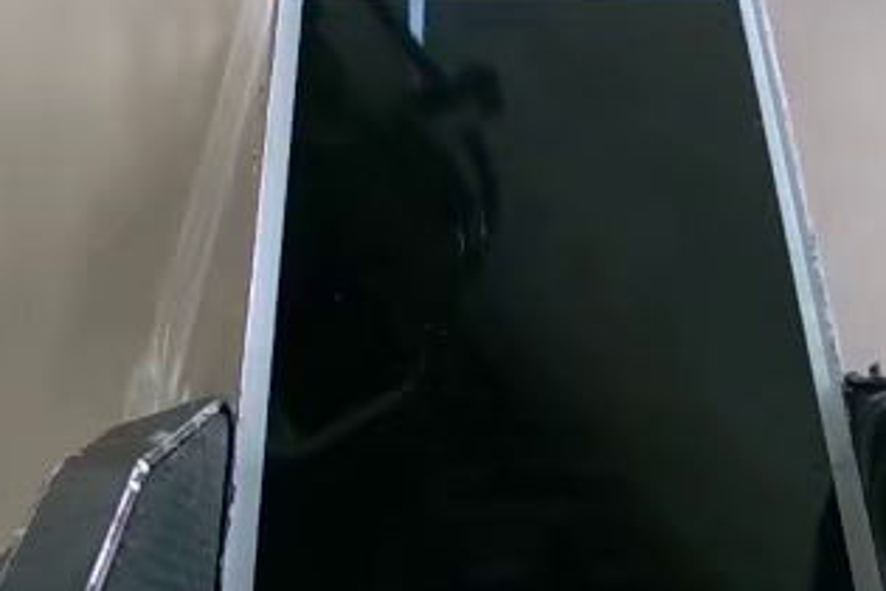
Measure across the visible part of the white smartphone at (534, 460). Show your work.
Actual size: about 5.4 cm
Edge pixels: (234, 460), (850, 460)
Apparent size = 850 - 234 = 616 px
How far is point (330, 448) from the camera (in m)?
0.099
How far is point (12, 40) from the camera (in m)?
0.180
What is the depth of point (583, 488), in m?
0.097
